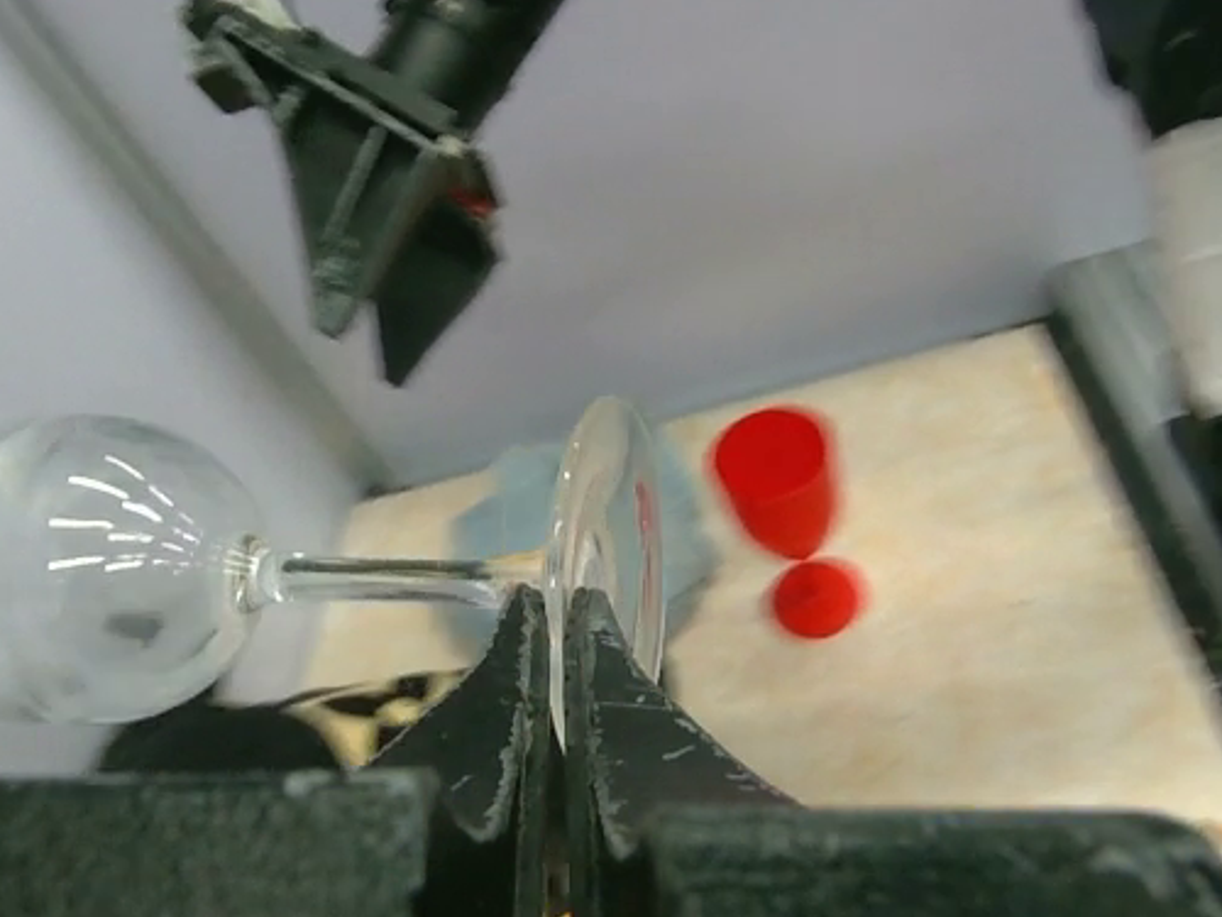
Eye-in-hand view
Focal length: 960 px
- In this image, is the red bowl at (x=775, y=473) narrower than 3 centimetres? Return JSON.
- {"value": false}
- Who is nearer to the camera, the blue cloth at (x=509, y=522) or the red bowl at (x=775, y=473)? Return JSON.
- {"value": "red bowl"}
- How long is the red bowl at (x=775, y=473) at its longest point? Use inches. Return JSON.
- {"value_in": 3.9}
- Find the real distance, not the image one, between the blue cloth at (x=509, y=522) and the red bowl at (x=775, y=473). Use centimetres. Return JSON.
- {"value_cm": 28.0}
